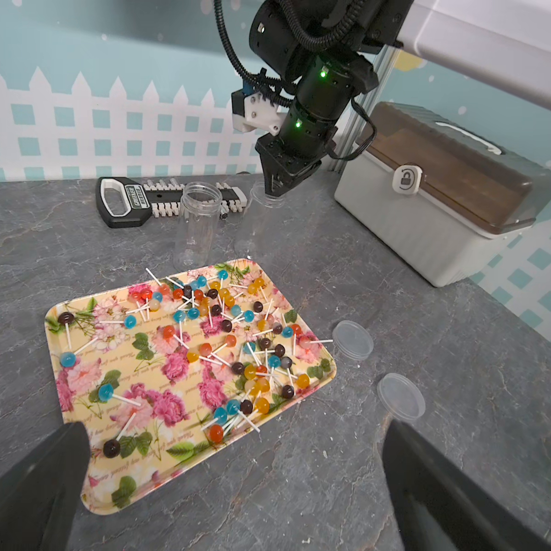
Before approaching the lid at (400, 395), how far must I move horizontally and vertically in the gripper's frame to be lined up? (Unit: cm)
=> right: 20.5 centimetres; down: 21.1 centimetres
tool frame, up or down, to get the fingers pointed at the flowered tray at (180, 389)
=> down
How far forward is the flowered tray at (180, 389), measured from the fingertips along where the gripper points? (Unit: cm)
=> approx. 17.2 centimetres
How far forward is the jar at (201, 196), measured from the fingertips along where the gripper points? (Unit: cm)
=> approx. 35.8 centimetres
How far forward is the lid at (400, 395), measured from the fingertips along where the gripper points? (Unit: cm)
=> approx. 20.6 centimetres
